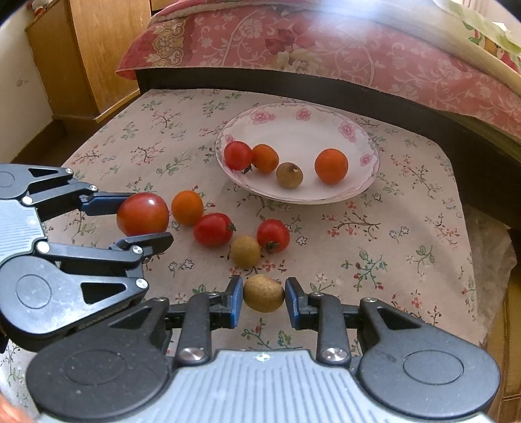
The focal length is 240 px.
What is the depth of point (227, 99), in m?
0.379
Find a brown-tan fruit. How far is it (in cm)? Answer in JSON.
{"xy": [289, 174], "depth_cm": 23.3}
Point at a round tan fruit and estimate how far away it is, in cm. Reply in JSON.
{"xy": [246, 251], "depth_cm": 19.6}
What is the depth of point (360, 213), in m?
0.238
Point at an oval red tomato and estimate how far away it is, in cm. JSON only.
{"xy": [213, 229], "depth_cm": 20.4}
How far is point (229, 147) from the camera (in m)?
0.231
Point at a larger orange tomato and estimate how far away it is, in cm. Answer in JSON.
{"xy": [330, 166], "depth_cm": 23.1}
